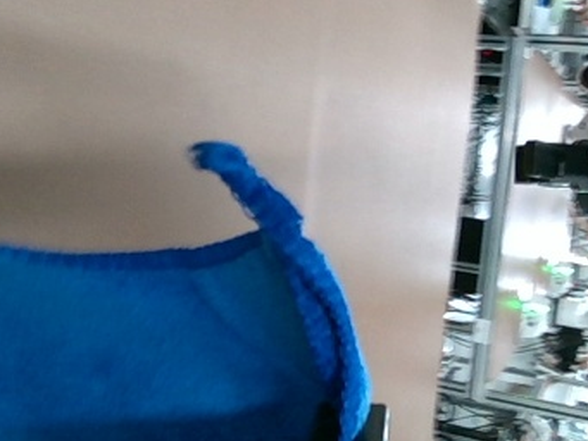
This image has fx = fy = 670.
Prompt: closest to cam between the point at (x=95, y=204) and the point at (x=269, y=62)? Reply in plain English.
Response: It's the point at (x=95, y=204).

Prompt: Compute the depth of the point at (x=385, y=341) in camera coordinates. (in millimetres) Reply in plain English.
Response: Roughly 1074 millimetres.

Prompt: Compute the depth of the point at (x=126, y=74) in camera coordinates. (in millimetres) Reply in plain English.
Response: 517 millimetres.

Prompt: When you look at this picture and think about how far things are from the camera, which would you say is nearer, the point at (x=62, y=7) or the point at (x=211, y=43)? Reply in plain English.
Response: The point at (x=62, y=7), by the look of it.

Prompt: Quick one: depth of the point at (x=209, y=24) (millimetres)? Reply in plain English.
Response: The depth is 590 millimetres.

